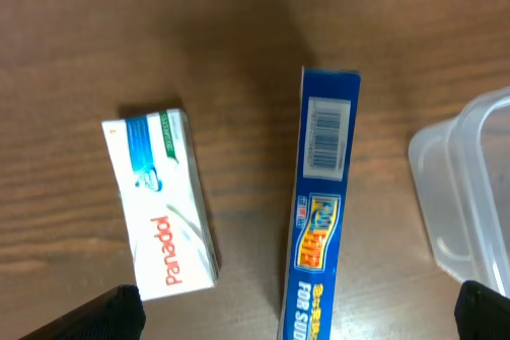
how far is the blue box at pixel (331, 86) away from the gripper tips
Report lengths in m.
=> 0.095 m.
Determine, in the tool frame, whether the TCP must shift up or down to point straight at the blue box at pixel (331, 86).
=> Up.
